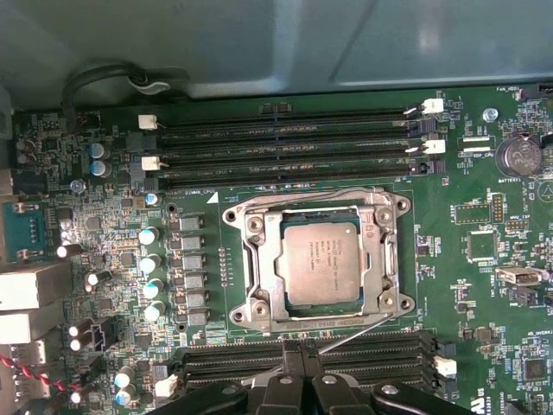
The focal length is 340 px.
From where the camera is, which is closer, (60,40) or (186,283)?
(60,40)

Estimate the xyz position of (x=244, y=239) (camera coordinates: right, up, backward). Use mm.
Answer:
(-17, -15, -183)

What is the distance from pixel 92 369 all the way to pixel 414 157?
20.4 cm

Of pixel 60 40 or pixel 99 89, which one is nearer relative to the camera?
pixel 60 40

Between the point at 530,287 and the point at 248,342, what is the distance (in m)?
0.163

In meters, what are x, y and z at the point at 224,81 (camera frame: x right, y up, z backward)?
(-0.027, 0.066, -0.173)

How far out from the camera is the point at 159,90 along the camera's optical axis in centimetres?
16.5

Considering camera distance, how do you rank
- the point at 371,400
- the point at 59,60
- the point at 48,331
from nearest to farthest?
1. the point at 371,400
2. the point at 59,60
3. the point at 48,331

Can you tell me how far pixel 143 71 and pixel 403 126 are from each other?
132mm

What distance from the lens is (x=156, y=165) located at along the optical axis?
0.544 ft

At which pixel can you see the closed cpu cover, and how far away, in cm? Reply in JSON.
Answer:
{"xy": [381, 234], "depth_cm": 18.6}

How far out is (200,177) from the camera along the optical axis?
0.184 m

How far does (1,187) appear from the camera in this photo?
0.158 meters

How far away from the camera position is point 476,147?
0.618 feet

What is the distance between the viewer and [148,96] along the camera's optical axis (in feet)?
0.577

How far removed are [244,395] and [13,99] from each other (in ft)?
0.557

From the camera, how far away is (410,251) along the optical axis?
19.0cm

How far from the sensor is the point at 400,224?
0.620 ft
